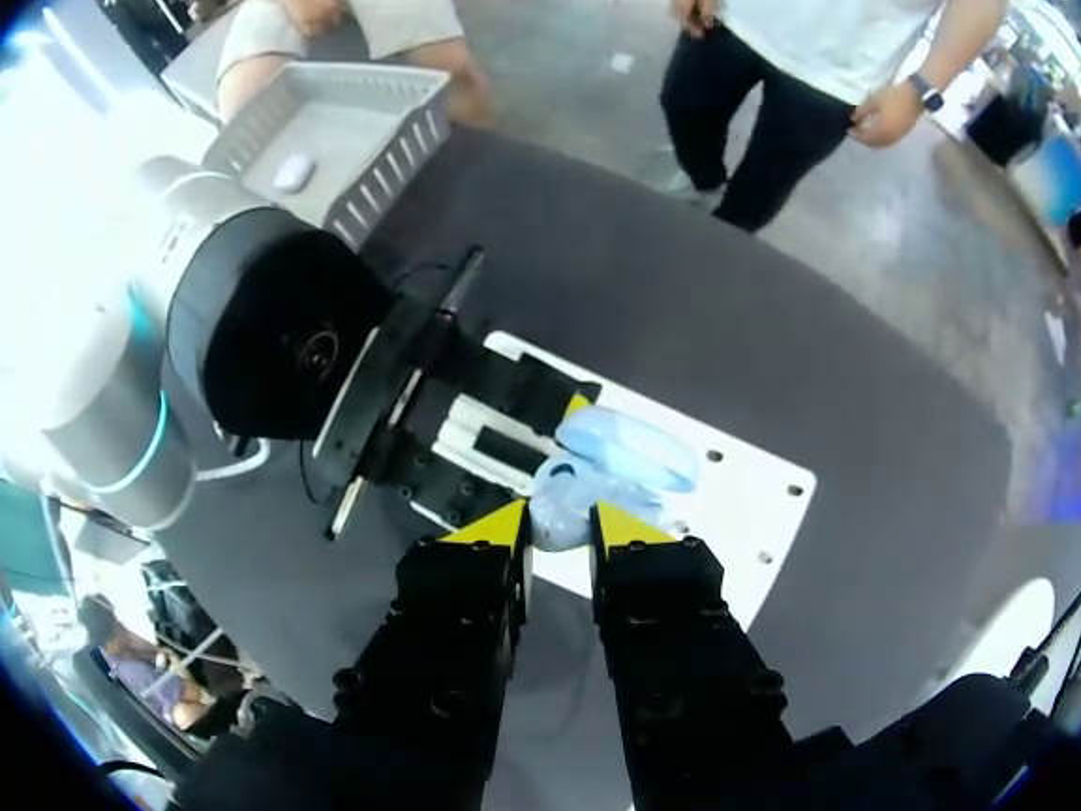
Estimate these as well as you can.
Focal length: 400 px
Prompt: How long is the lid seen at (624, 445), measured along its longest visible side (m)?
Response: 0.045 metres

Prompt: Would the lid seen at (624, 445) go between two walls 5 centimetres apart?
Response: yes

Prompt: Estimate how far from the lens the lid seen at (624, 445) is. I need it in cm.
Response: 11.8 centimetres

